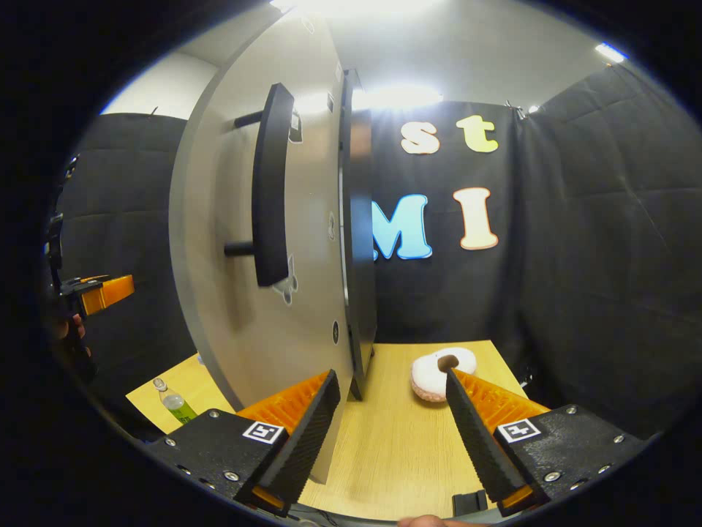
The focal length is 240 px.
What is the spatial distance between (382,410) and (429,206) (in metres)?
0.82

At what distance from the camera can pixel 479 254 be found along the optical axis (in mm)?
801

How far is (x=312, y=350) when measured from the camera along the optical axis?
0.848 feet

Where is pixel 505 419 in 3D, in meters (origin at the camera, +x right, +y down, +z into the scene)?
(0.063, 0.078, 0.062)

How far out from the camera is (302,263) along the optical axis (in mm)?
251

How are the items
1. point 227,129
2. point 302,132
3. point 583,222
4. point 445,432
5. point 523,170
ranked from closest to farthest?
point 227,129 < point 302,132 < point 445,432 < point 583,222 < point 523,170

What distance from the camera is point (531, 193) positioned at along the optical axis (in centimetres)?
68.8

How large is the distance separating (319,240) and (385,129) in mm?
974

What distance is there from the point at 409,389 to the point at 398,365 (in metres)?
0.12

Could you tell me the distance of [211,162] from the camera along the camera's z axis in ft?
0.32

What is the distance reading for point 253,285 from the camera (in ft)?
0.51

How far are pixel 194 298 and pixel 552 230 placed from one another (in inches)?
37.17

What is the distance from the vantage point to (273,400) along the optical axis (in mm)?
100

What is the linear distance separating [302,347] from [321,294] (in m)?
0.10

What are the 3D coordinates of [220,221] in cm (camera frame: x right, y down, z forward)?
(-7.6, -2.7, 11.6)

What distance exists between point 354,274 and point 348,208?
14.3cm

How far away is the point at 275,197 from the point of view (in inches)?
4.68

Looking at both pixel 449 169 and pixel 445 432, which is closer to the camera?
pixel 445 432

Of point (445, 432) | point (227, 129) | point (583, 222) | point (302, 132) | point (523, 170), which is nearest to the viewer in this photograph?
point (227, 129)

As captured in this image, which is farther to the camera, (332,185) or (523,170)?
(523,170)

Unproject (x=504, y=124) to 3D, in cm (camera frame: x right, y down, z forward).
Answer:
(72.5, -82.2, 77.5)

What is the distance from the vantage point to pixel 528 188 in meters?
0.70
